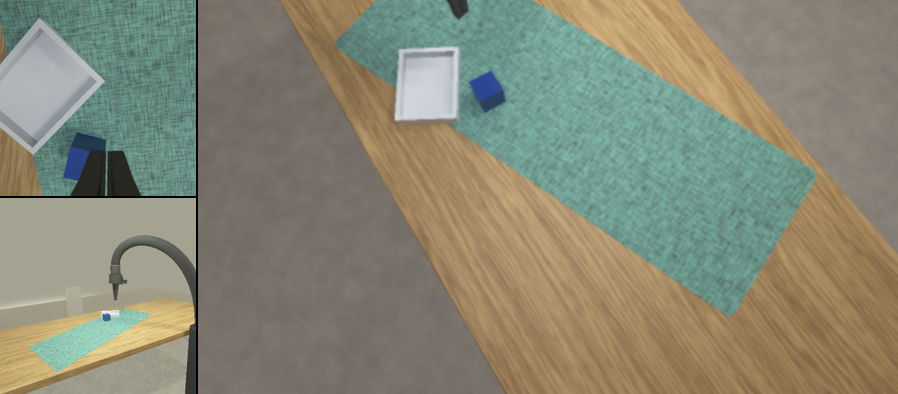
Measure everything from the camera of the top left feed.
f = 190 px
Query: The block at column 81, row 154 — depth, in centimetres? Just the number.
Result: 19.5
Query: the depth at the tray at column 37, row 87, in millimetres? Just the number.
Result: 217
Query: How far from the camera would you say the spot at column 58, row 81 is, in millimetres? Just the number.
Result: 214
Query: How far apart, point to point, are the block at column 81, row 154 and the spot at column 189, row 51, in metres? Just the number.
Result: 0.158
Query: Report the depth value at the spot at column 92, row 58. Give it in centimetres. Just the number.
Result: 20.9
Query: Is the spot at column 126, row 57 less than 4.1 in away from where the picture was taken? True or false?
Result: False
